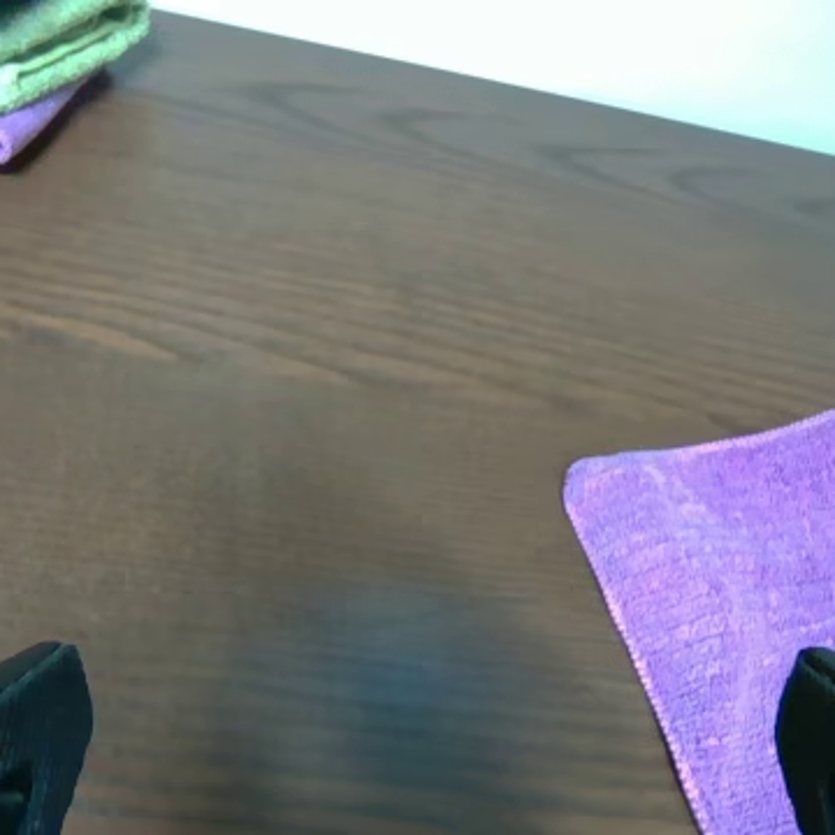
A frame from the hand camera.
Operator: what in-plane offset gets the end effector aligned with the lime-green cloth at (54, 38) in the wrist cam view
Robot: left: 19.4 centimeters; up: 7.9 centimeters
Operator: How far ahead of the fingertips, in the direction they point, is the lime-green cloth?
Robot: 36.2 centimeters
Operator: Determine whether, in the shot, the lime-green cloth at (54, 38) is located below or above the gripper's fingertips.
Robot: above
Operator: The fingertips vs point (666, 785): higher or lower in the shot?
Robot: higher
